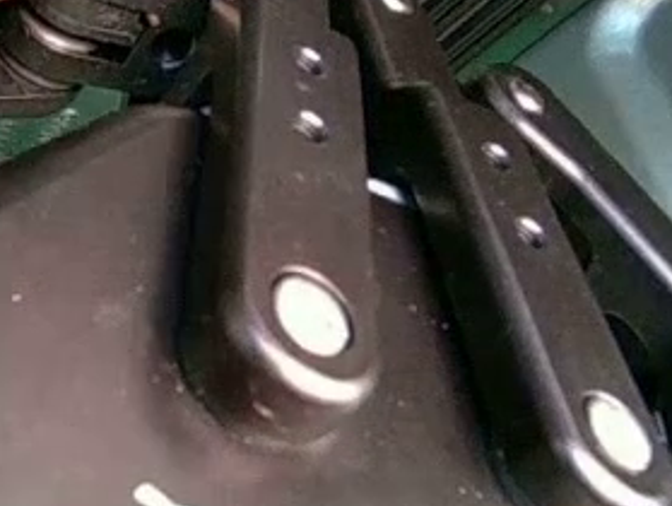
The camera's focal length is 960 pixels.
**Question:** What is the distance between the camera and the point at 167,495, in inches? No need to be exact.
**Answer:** Approx. 2 in

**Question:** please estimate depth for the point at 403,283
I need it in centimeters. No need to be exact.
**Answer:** Approx. 8 cm

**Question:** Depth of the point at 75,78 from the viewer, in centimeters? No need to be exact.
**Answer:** Approx. 10 cm

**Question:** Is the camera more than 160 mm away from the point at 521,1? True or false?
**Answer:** True

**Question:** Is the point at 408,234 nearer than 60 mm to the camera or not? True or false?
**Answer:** False

